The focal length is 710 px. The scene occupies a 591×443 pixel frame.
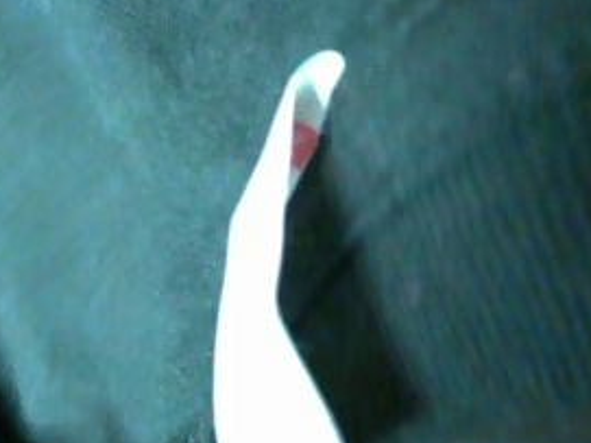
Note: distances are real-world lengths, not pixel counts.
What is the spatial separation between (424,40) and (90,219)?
0.085m

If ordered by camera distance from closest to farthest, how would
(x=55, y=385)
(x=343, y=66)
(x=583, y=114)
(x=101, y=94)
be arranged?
1. (x=583, y=114)
2. (x=343, y=66)
3. (x=101, y=94)
4. (x=55, y=385)

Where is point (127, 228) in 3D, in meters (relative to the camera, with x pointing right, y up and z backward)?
(-0.036, -0.001, -0.151)

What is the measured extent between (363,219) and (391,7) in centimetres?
3.2

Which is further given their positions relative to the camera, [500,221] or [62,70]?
[62,70]

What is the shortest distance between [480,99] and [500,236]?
0.063ft

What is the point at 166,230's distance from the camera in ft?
0.476

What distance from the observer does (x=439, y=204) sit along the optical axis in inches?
4.12

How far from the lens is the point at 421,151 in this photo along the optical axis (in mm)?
105

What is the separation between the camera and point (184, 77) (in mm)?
135

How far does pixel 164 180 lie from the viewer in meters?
0.143

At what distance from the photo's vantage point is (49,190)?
0.158 meters

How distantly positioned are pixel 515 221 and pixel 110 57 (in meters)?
0.085

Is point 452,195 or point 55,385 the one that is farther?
point 55,385

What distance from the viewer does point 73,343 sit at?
0.548 feet

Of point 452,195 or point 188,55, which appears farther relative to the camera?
point 188,55

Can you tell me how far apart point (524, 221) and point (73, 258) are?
0.102 metres

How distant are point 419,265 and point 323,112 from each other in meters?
0.029

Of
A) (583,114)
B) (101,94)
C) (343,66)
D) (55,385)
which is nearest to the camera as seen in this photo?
(583,114)

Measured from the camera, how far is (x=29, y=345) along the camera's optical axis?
6.83 inches

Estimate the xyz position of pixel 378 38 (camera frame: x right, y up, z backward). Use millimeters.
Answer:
(12, 28, -110)

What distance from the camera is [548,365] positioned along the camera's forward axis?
10.3cm

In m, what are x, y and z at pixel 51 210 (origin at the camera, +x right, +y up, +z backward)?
(-0.057, 0.003, -0.159)
